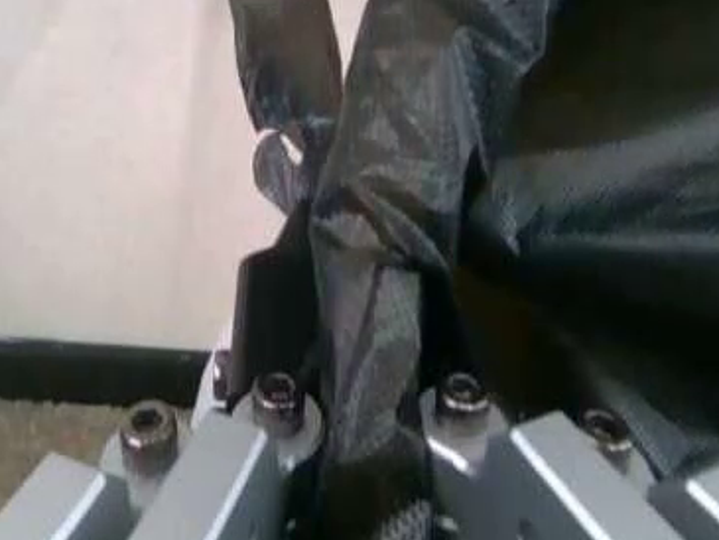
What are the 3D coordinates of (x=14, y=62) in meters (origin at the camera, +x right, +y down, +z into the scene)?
(-0.212, -0.096, 0.366)

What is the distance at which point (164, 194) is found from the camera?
1.491 ft

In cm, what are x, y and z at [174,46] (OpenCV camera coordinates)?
(-12.0, -10.8, 39.7)

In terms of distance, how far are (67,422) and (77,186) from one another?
0.17m

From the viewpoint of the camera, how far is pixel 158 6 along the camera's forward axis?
1.246 feet

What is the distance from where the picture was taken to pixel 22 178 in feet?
1.34

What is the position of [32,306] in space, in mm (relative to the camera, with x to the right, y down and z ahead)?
(-252, 21, 465)

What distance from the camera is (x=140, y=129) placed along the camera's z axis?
1.375 ft

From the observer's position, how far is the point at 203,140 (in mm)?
441

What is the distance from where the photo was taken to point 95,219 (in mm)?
445

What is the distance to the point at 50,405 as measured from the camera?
509 millimetres

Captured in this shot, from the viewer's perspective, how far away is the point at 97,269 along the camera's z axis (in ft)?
1.54

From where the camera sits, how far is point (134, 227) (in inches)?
18.09
